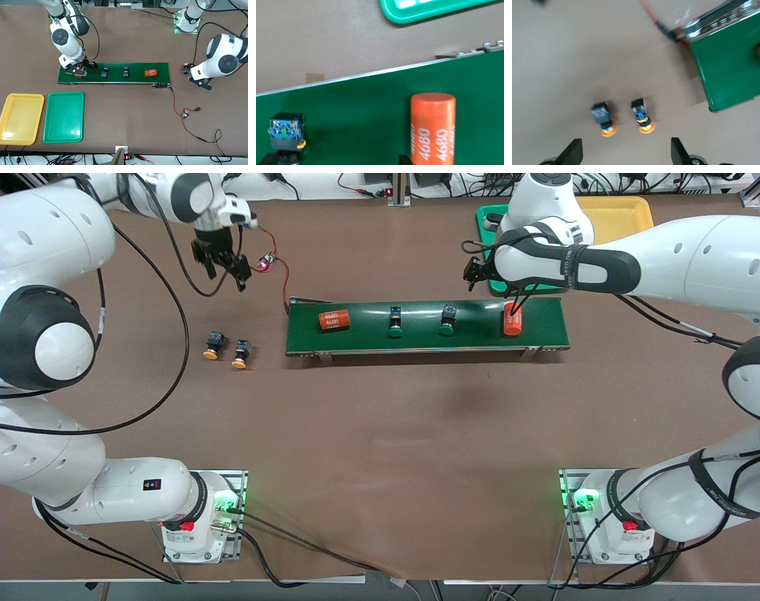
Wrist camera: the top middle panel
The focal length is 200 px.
Prompt: Compute the distance along the gripper's forward axis from the finger tips to the orange cylinder near (433, 132). (Unit: m) Use a full sentence.
Response: To be level with the orange cylinder near (433, 132), the gripper must still advance 0.050 m.

Prompt: The orange cylinder near (433, 132), left or right of the fingertips, and how much? (Unit: m) Use a full sentence.
Response: The arm's lateral step to align the jaws with the orange cylinder near (433, 132) is 0.095 m to the right.

Prompt: Gripper-frame vertical error to the orange cylinder near (433, 132)? (Unit: m) Use a full sentence.
Response: Aligning the fingers with the orange cylinder near (433, 132), as seen in the wrist camera, takes a vertical move of 0.005 m up.

